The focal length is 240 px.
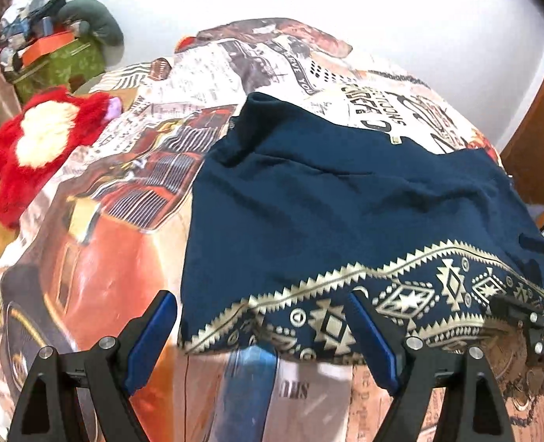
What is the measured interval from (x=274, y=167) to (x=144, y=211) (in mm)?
123

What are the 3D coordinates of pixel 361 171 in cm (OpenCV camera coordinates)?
(8.8, -4.9, 22.2)

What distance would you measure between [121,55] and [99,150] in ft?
4.483

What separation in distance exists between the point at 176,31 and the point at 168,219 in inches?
53.52

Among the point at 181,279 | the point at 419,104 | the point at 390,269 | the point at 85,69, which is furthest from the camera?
the point at 85,69

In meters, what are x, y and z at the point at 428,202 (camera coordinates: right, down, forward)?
(0.154, -0.019, 0.199)

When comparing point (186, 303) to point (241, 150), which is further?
point (241, 150)

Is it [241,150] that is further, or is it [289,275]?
[241,150]

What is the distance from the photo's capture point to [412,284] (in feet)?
0.468

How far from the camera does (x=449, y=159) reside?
0.235 meters

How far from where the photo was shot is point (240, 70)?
0.373 metres

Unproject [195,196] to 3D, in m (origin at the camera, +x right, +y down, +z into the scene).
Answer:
(-0.066, -0.022, 0.199)

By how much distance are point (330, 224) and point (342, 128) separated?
0.116 m

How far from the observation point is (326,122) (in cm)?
22.7

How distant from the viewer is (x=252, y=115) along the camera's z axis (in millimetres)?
195

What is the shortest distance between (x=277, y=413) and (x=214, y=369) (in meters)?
0.062

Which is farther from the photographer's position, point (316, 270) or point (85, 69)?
point (85, 69)

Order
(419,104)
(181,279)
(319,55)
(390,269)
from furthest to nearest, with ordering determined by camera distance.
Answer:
1. (319,55)
2. (419,104)
3. (181,279)
4. (390,269)

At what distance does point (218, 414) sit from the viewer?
14.3cm

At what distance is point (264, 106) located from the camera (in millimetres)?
191

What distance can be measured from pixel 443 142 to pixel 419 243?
209 mm

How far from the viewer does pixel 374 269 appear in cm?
15.9

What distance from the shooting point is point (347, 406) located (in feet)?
0.445
